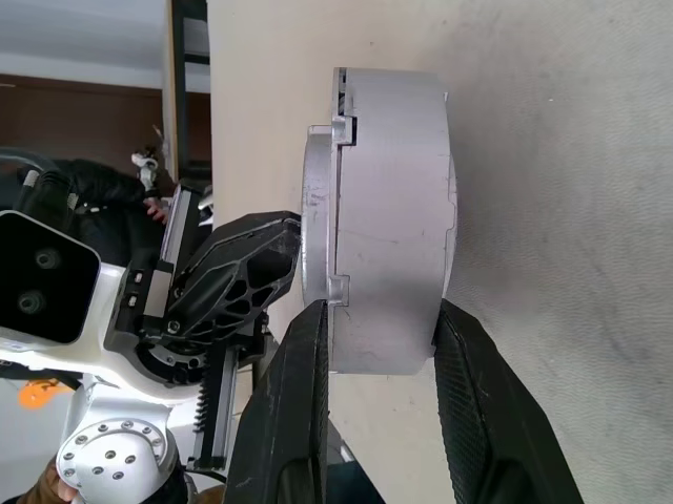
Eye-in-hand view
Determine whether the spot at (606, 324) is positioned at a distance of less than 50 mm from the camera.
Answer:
No
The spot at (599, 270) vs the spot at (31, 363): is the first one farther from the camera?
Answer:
No
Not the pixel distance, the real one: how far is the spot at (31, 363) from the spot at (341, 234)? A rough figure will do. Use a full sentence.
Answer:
Measured in 3D, the distance from the spot at (31, 363) to the spot at (341, 234) is 145 mm.
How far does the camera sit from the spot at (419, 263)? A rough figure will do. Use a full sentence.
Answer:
The camera sees the spot at (419, 263) at a depth of 83 mm.
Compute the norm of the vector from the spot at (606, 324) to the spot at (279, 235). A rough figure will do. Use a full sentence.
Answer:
A straight line from the spot at (606, 324) to the spot at (279, 235) would be 84 mm long.
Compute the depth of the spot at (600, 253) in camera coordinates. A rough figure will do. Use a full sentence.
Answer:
From the lens, the spot at (600, 253) is about 96 mm away.
